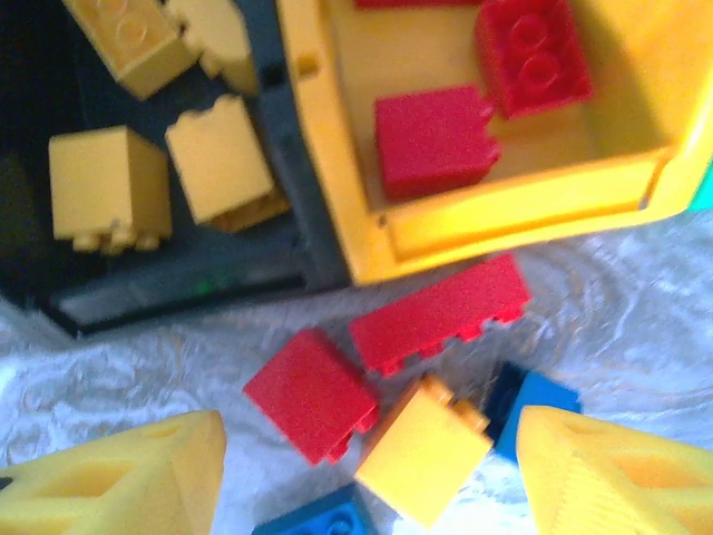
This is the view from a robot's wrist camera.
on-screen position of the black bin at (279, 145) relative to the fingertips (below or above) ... Above.
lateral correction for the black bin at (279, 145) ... Left.
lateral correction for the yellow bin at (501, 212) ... Right.
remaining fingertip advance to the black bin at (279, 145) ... 5 centimetres.
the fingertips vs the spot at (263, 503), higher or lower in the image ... Higher.
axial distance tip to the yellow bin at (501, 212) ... 7 centimetres.
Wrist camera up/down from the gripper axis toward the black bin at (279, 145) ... Up.
